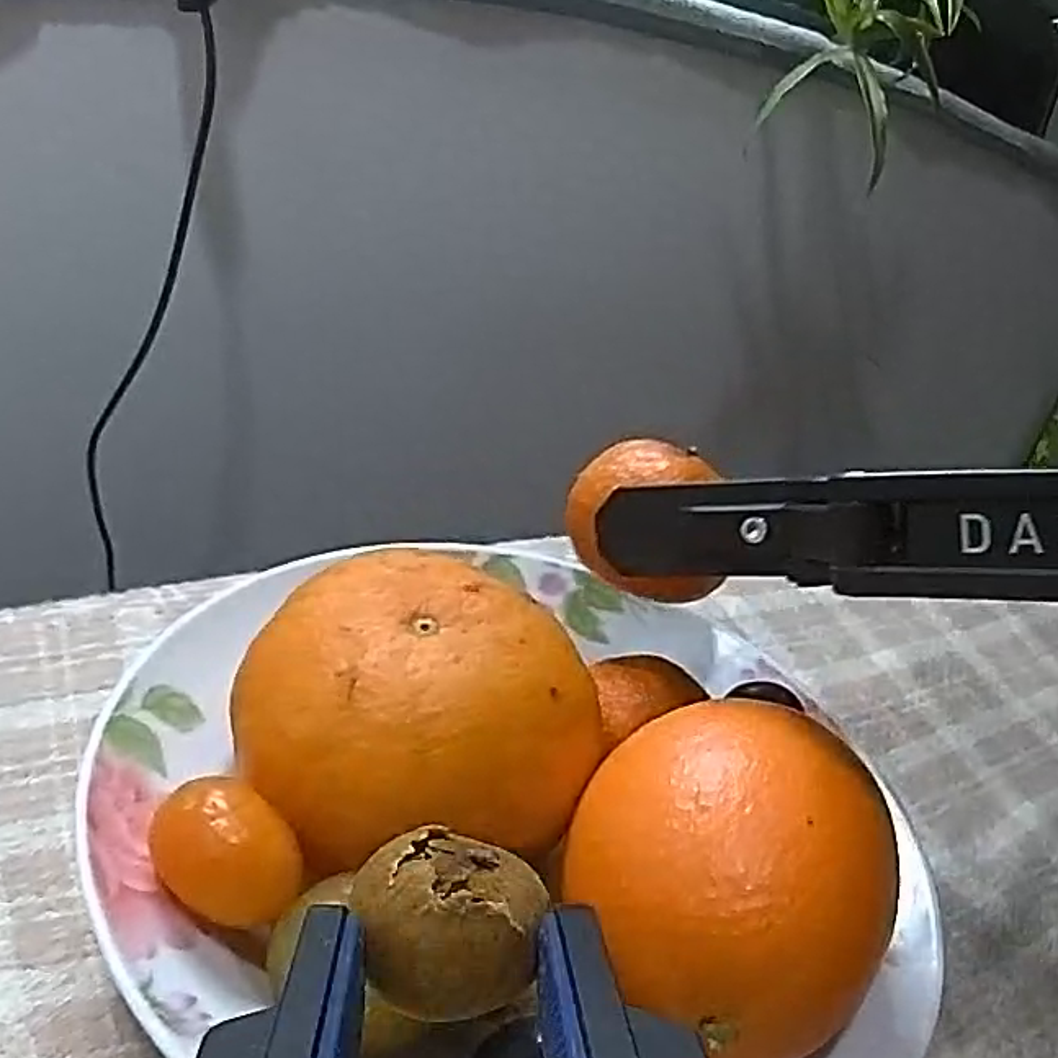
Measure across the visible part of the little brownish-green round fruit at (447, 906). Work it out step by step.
Actual size ≈ 2.4 cm
Edges: (420, 1019), (464, 838)
Apparent size = √((464 - 420)² + (1019 - 838)²) = 186 px
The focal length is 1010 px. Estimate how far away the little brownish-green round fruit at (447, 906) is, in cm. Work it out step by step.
Distance = focal length · actual size / apparent size = 1010 · 2.4 / 186 = 13.0 cm
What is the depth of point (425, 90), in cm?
37.9
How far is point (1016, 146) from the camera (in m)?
0.525
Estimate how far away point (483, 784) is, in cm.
17.5
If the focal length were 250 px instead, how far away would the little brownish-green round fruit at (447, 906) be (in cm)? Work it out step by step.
Distance = focal length · actual size / apparent size = 250 · 2.4 / 186 = 3.2 cm
